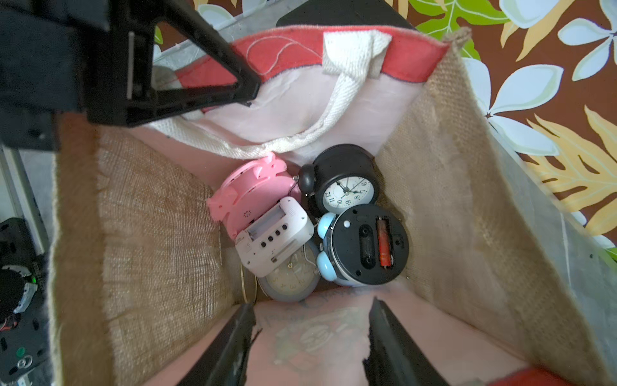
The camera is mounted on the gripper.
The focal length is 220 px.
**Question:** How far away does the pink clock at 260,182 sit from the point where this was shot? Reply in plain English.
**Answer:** Approximately 242 mm.

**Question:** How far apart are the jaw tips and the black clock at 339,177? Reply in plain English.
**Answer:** Something like 176 mm.

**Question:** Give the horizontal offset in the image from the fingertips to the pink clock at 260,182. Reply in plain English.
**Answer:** For the pink clock at 260,182: 54 mm left.

